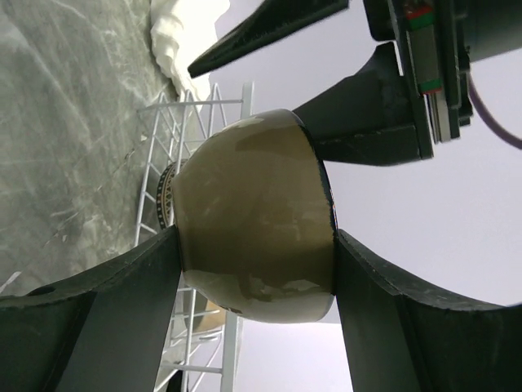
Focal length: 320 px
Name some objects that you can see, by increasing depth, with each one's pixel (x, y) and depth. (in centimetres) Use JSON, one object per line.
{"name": "white cloth", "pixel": [182, 30], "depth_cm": 34.5}
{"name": "white wire dish rack", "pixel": [179, 128], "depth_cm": 49.5}

